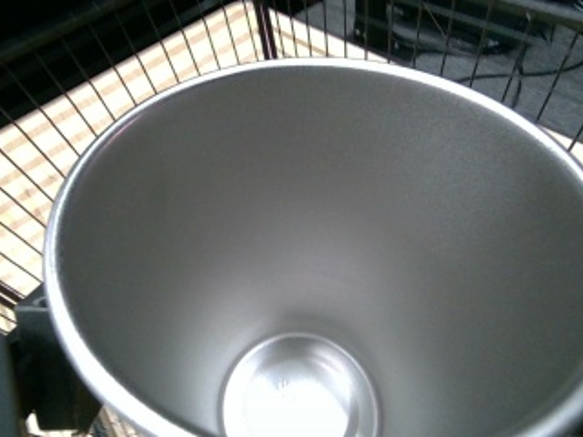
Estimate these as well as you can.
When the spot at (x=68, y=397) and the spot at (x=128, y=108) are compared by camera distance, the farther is the spot at (x=128, y=108).
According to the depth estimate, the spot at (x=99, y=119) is 0.391 m from the camera.
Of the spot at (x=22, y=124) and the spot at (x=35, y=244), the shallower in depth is the spot at (x=35, y=244).
